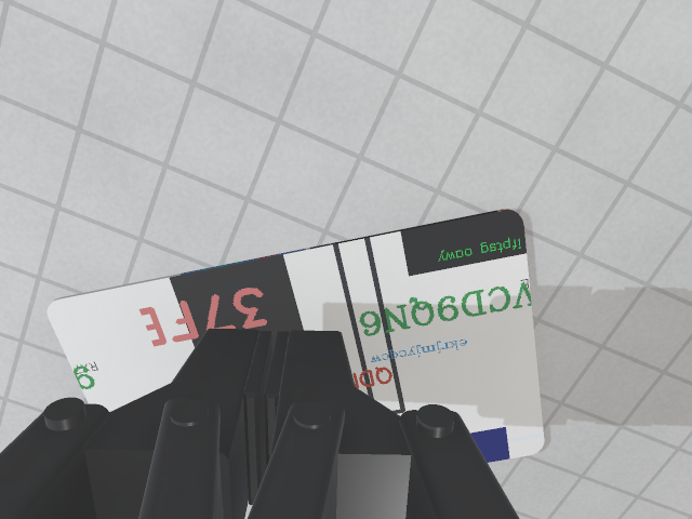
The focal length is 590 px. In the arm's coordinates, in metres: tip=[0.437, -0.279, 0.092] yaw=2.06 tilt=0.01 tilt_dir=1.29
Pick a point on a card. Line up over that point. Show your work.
Card: pixel (374, 290)
Where the gripper would land: (280, 349)
Offset right in the picture ≈ 0.017 m
Offset up in the picture ≈ 0.013 m
Picture right, in the arm's axes = (cos(yaw), sin(yaw)) = (cos(2.06), sin(2.06)) = (-0.470, 0.883)
Picture up, in the arm's axes = (-sin(yaw), cos(yaw)) = (-0.883, -0.470)
Move = offset right × picture right + offset up × picture up = 0.017 × (-0.470, 0.883) + 0.013 × (-0.883, -0.470) = (-0.019, 0.009) m
New position = tip + move = (0.437, -0.279) + (-0.019, 0.009) = (0.418, -0.270) m
Length of the move = √((-0.019)² + 0.009²) = 0.021 m
Lined up before the move (within 0.02 m)? 0.021 ≥ 0.02, so no
